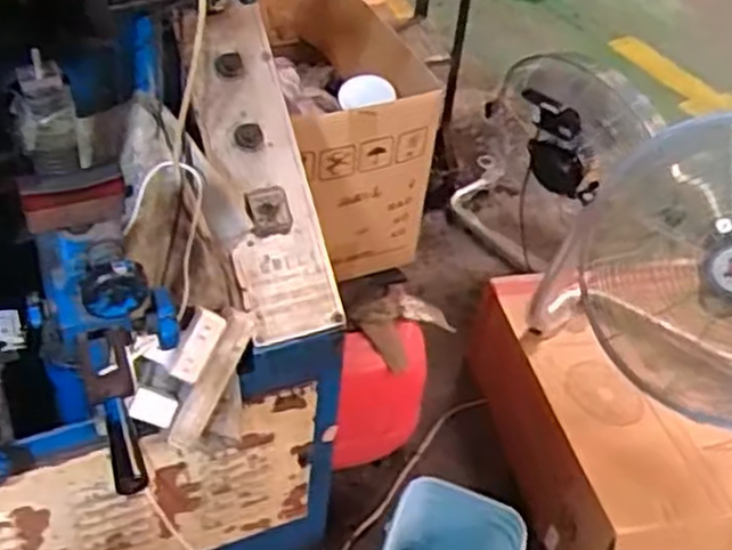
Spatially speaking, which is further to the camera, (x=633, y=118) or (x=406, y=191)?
(x=633, y=118)

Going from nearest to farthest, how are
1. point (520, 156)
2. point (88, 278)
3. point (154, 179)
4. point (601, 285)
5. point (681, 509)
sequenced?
point (88, 278) < point (154, 179) < point (681, 509) < point (601, 285) < point (520, 156)

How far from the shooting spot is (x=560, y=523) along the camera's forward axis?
1.549m

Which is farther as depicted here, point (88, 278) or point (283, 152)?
point (283, 152)

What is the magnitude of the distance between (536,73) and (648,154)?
2.024 ft

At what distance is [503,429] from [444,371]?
6.29 inches

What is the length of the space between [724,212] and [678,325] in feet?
0.745

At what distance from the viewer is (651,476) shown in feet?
4.960

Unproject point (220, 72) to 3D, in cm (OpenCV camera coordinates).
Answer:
(-19.0, -26.4, 109.5)

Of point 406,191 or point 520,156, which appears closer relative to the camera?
point 406,191

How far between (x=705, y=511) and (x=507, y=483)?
37.0 cm

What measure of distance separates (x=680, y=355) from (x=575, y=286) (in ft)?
0.724

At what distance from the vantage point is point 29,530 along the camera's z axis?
1067 millimetres

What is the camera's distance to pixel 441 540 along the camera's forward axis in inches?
60.58

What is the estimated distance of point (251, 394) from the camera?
1.104m

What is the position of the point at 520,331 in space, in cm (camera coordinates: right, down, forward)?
(29.4, 10.6, 170.1)

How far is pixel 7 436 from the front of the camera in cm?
99.3

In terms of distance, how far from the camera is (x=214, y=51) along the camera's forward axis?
3.652 ft

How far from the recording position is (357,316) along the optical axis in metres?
1.571

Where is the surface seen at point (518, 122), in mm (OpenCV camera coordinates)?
(416, -420, 2377)

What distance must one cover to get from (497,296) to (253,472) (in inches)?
28.41

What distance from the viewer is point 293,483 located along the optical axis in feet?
4.176

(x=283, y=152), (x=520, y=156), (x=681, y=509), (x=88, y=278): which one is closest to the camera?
(x=88, y=278)
